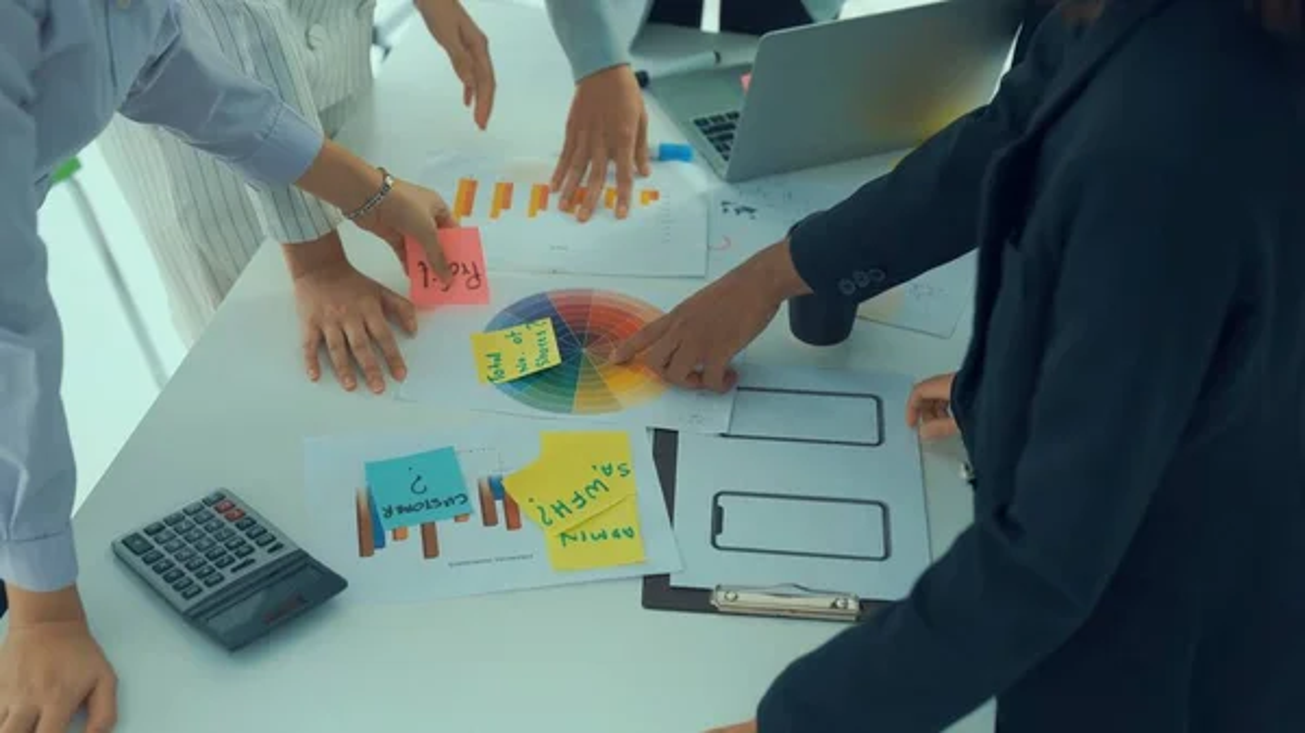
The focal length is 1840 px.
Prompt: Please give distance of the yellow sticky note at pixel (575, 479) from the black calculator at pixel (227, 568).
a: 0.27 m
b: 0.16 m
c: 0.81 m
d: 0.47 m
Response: a

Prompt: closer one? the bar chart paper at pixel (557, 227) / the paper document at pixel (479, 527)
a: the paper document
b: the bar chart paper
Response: a

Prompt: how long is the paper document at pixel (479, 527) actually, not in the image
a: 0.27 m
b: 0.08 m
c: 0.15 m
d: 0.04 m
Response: a

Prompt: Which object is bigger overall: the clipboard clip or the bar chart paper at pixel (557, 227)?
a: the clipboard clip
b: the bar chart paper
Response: b

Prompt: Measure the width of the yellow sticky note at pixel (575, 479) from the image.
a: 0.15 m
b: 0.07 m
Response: b

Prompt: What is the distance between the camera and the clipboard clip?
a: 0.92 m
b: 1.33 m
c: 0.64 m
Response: b

